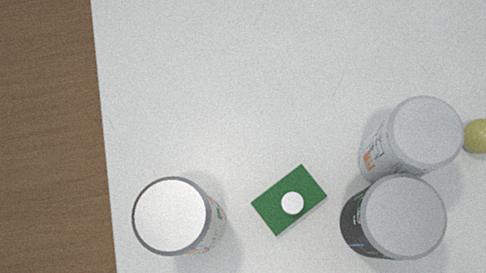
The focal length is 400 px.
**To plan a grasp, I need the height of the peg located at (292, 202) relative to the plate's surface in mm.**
About 17 mm

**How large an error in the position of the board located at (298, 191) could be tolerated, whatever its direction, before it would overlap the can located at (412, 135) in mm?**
About 48 mm

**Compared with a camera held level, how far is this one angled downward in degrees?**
About 74°

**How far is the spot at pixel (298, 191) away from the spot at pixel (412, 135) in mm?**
About 145 mm

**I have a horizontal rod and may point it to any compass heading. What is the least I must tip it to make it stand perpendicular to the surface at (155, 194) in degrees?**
About 90°

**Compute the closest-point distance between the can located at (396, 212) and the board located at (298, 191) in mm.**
About 21 mm

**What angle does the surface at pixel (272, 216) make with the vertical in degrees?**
About 90°

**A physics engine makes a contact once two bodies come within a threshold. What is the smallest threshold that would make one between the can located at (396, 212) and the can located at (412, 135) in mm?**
About 4 mm

